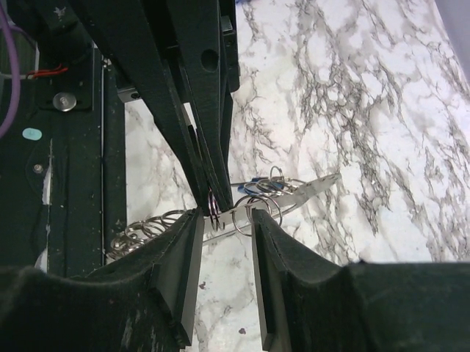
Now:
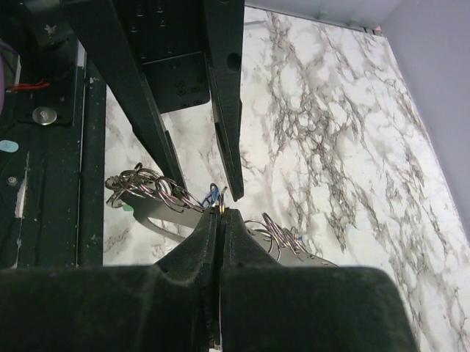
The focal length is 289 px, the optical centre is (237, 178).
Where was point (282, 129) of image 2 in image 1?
[309, 105]
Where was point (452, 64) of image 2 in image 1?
out of view
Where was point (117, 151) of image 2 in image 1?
[137, 135]
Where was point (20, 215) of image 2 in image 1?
[47, 202]
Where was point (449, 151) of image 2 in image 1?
out of view
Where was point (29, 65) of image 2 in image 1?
[46, 50]
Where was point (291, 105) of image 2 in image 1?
[319, 78]
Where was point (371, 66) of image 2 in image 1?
[411, 28]
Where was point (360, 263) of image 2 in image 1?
[394, 248]
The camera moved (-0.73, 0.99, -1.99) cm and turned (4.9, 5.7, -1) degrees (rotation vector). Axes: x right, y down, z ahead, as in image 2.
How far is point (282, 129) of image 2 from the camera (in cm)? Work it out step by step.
Same point in image 1: (309, 105)
Lens distortion: small
Without the rotation = (309, 105) rotated by (-4.9, -5.7, 1) degrees = (279, 133)
Shift in y = 133 - 129 = 4 px, too small to triangulate
Depth by eye: about 54.4 cm
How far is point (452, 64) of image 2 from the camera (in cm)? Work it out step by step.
Same point in image 1: out of view, so can't triangulate
Depth by eye: about 64.9 cm
